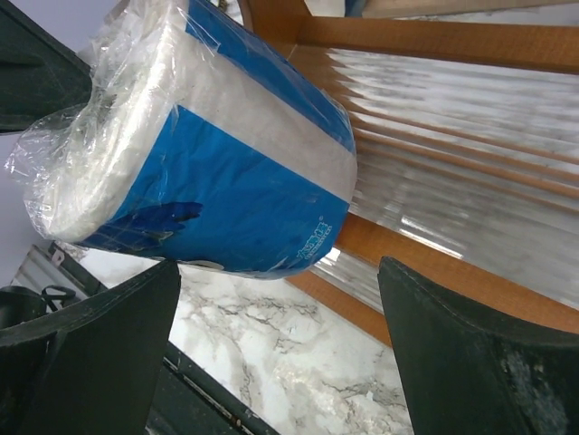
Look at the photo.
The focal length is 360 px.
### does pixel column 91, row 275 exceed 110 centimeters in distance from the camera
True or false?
false

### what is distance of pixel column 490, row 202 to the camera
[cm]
30.7 centimeters

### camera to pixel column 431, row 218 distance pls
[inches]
12.8 inches

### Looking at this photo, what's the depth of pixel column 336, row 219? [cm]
15.6 centimeters

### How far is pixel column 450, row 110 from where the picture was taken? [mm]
356 millimeters

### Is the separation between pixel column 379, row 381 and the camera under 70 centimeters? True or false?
true

